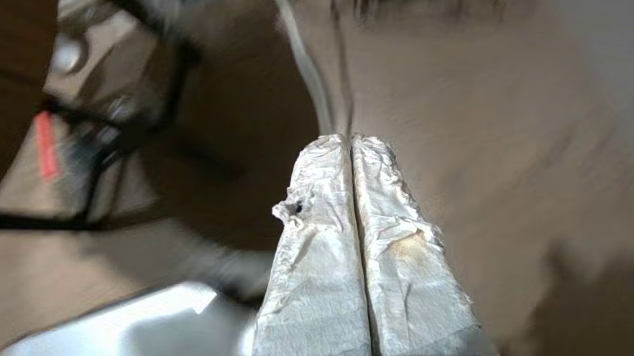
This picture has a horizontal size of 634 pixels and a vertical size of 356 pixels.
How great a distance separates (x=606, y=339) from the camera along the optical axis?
623 millimetres

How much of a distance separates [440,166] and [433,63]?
0.170 meters

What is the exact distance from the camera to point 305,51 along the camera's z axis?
2.590ft

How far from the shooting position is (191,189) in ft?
2.728

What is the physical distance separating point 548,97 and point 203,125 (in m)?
0.566

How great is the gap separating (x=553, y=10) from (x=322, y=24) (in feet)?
1.188

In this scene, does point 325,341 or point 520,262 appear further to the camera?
point 520,262

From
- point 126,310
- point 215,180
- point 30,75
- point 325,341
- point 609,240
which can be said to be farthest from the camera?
point 215,180

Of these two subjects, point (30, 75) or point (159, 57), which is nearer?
point (30, 75)

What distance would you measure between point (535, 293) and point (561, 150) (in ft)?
0.683

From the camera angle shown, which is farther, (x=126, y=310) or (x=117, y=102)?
(x=117, y=102)

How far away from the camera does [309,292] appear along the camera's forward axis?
0.078 meters

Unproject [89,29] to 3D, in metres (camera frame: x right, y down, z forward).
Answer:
(-0.474, -0.307, 0.939)

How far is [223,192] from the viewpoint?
2.669 ft

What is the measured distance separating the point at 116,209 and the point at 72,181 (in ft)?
0.362

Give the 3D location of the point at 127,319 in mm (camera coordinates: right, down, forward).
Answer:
(-218, 162, 522)

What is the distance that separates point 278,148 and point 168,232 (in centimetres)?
25.5

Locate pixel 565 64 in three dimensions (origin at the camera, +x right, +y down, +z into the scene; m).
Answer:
(0.359, -0.165, 0.678)

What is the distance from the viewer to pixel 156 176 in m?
0.854

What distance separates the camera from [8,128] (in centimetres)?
31.1

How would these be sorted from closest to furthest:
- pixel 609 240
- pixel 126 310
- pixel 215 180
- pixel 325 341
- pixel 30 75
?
pixel 325 341 → pixel 30 75 → pixel 126 310 → pixel 609 240 → pixel 215 180

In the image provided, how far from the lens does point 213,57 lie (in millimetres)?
842

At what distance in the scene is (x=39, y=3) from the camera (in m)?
0.316
